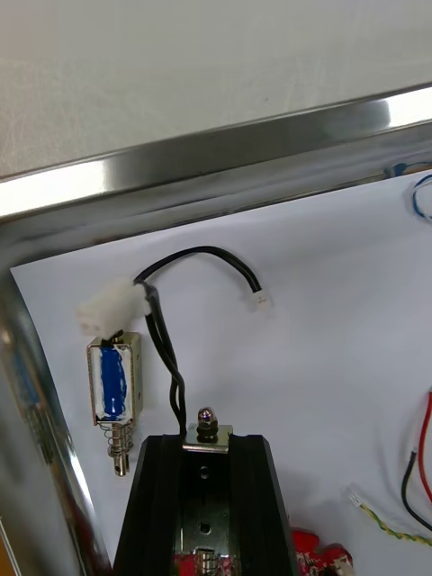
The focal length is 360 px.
Prompt: i need the depth for the metal tray located at (x=270, y=136)
A. 5.6 inches
B. 2.7 inches
C. 3.9 inches
Response: C.

Prompt: i need the depth for point (x=168, y=291)
A. 5.1 inches
B. 1.4 inches
C. 3.3 inches
D. 2.1 inches
Response: A.

Prompt: i need the depth for point (x=124, y=411)
A. 4.8 inches
B. 8.6 inches
Response: A.

Prompt: i need the depth for point (x=238, y=225)
A. 7.5 inches
B. 5.1 inches
C. 10.8 inches
D. 15.7 inches
Response: B.

Prompt: i need the depth for point (x=65, y=109)
A. 4.7 inches
B. 11.5 inches
C. 7.4 inches
D. 3.0 inches
Response: A.

